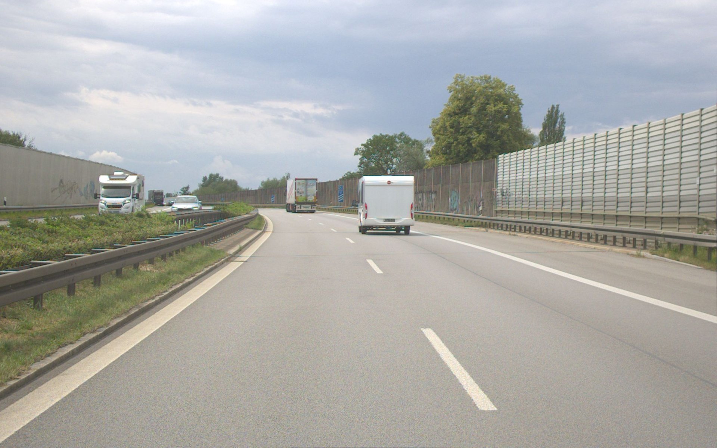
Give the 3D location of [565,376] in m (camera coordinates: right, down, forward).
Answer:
(1.89, 1.40, 11.54)

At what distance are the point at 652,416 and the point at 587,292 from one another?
43.6 feet

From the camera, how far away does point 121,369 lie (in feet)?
38.2

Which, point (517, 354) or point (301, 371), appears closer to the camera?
point (301, 371)

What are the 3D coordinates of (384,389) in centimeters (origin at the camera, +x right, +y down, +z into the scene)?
(23, 140, 1061)

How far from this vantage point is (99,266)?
16489mm

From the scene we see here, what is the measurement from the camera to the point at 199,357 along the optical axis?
1262 cm

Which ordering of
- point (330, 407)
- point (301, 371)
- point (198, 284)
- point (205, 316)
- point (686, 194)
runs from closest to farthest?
point (330, 407)
point (301, 371)
point (205, 316)
point (198, 284)
point (686, 194)

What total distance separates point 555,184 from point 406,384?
51434 mm

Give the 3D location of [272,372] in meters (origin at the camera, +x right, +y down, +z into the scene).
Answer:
(-0.76, 1.38, 11.62)

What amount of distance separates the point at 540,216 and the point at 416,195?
37.5ft

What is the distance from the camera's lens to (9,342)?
39.1ft

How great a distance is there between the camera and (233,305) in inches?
731

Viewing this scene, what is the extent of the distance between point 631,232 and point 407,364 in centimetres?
3011

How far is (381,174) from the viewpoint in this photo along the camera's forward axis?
2206 inches

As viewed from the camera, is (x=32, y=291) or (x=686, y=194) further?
(x=686, y=194)

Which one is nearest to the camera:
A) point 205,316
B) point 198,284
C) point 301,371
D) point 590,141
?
point 301,371

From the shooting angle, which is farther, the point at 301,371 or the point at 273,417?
the point at 301,371

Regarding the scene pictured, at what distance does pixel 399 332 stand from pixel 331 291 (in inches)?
255

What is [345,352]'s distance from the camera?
1326 cm

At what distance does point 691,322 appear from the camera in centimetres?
1698

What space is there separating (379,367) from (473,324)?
14.7 ft

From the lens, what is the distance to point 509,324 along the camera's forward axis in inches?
647
